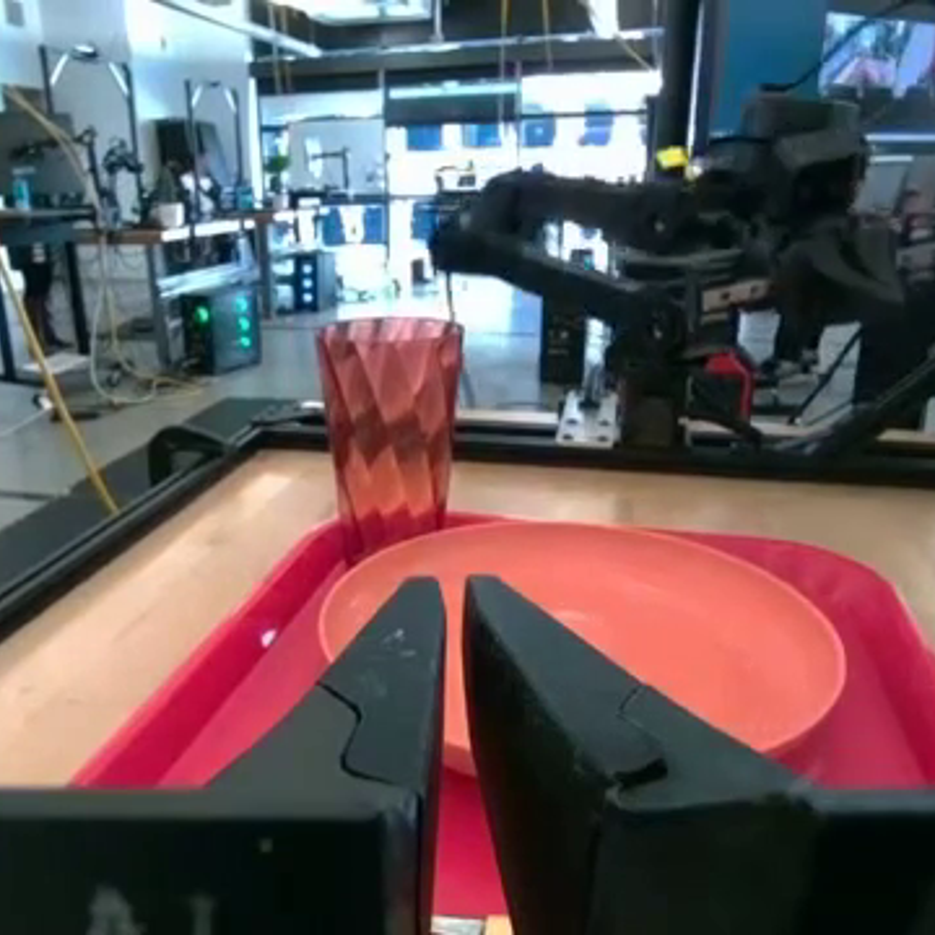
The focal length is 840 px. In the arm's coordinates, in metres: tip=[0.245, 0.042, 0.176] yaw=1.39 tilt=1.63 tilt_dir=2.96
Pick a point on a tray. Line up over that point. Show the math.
Tray: at (899, 738)
Where the gripper would land: below the picture
Error right in the picture ≈ 0.212 m
Error up in the picture ≈ 0.224 m
Picture right, in the arm's axes = (cos(yaw), sin(yaw)) = (cos(1.39), sin(1.39)) = (0.180, 0.984)
Picture up, in the arm's axes = (-sin(yaw), cos(yaw)) = (-0.984, 0.180)
Move = error right × picture right + error up × picture up = 0.212 × (0.180, 0.984) + 0.224 × (-0.984, 0.180) = (-0.182, 0.249) m
Target = tip + move = (0.245, 0.042) + (-0.182, 0.249) = (0.063, 0.291) m
Length of the move = √((-0.182)² + 0.249²) = 0.308 m
Lined up before moving (within 0.02 m)? 0.308 ≥ 0.02, so no
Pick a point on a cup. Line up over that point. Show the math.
Cup: at (390, 359)
Where the gripper would land: below the picture
Error right in the picture ≈ -0.009 m
Error up in the picture ≈ 0.383 m
Picture right, in the arm's axes = (cos(yaw), sin(yaw)) = (cos(1.39), sin(1.39)) = (0.180, 0.984)
Picture up, in the arm's axes = (-sin(yaw), cos(yaw)) = (-0.984, 0.180)
Move = error right × picture right + error up × picture up = -0.009 × (0.180, 0.984) + 0.383 × (-0.984, 0.180) = (-0.378, 0.060) m
Target = tip + move = (0.245, 0.042) + (-0.378, 0.060) = (-0.133, 0.102) m
Length of the move = √((-0.378)² + 0.060²) = 0.383 m
Lined up before moving (within 0.02 m)? 0.383 ≥ 0.02, so no
